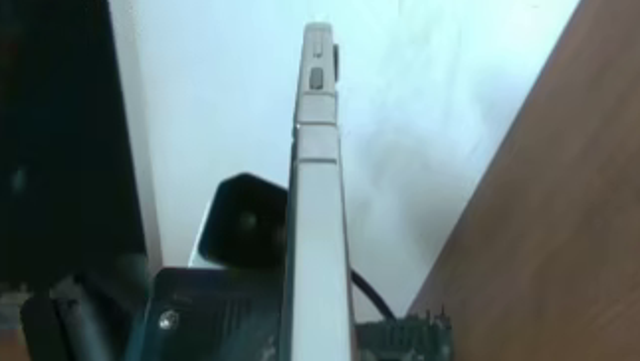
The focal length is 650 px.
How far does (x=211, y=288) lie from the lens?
0.790 ft

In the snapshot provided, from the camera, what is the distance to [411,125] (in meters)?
0.642

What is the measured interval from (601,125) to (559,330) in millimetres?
171

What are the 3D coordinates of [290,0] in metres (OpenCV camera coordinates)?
(-0.024, -0.146, 0.515)

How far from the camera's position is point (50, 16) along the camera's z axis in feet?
1.893

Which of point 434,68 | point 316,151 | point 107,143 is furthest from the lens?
point 107,143

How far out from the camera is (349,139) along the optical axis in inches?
25.94

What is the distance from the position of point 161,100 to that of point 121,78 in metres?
0.043

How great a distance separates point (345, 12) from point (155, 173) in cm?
30.1

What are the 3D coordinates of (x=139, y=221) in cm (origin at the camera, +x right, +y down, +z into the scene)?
(-23.1, 5.1, 83.4)

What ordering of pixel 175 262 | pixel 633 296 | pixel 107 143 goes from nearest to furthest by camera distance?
pixel 633 296 < pixel 107 143 < pixel 175 262

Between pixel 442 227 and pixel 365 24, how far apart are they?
34.2 cm

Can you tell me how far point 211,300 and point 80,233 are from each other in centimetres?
69.2

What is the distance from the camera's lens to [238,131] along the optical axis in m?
0.648

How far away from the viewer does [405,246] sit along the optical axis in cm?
83.9

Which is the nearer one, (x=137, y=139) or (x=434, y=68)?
(x=434, y=68)

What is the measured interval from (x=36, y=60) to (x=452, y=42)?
396mm

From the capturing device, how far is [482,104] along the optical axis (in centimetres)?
61.9

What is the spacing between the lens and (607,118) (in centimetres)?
47.2

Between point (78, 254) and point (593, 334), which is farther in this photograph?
point (78, 254)

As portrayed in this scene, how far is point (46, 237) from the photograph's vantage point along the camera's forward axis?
883 millimetres

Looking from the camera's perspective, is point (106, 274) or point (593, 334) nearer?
point (106, 274)

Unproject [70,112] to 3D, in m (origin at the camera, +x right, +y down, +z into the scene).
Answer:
(-0.263, -0.073, 0.678)
